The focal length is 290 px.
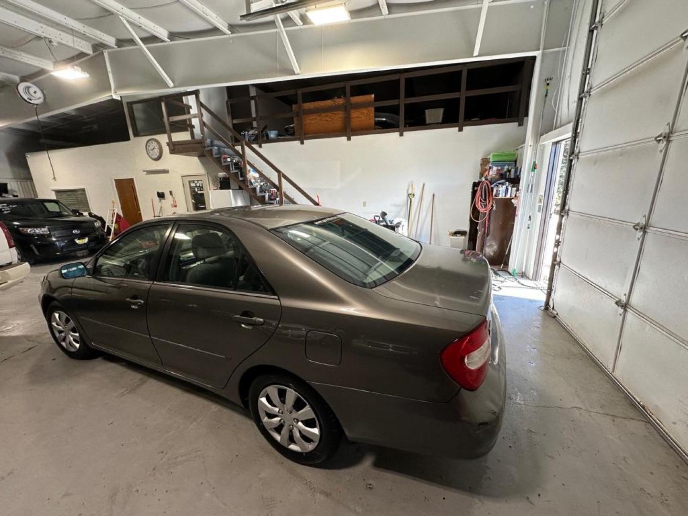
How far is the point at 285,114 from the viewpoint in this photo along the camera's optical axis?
23.2ft

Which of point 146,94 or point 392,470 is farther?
point 146,94

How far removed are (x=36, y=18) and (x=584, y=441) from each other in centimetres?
986

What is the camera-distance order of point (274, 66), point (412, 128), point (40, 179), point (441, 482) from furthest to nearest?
point (40, 179) → point (412, 128) → point (274, 66) → point (441, 482)

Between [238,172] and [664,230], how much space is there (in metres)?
7.49

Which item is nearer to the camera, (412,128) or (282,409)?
(282,409)

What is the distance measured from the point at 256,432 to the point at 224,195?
662 cm

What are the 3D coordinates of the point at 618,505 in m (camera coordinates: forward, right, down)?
(1.34, 1.29, 1.16)

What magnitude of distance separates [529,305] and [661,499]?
2424 millimetres

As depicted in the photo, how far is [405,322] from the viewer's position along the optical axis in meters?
1.18

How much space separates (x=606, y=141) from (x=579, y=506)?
8.97ft

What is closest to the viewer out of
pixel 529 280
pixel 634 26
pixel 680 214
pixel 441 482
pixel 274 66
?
pixel 441 482

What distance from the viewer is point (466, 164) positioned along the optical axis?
20.7ft

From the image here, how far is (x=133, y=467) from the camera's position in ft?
5.22

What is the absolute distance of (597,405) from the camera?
1.97 metres

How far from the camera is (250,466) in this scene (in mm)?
1578

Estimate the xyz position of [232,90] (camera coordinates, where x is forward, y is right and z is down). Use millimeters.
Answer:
(8203, -3204, -4810)

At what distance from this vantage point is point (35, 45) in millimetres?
6223

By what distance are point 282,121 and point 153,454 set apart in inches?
404

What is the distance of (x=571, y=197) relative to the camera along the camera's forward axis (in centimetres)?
304

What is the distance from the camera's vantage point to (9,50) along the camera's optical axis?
6.25m

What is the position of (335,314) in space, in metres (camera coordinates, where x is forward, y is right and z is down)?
(1.26, -0.04, 0.25)

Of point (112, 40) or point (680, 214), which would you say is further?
point (112, 40)
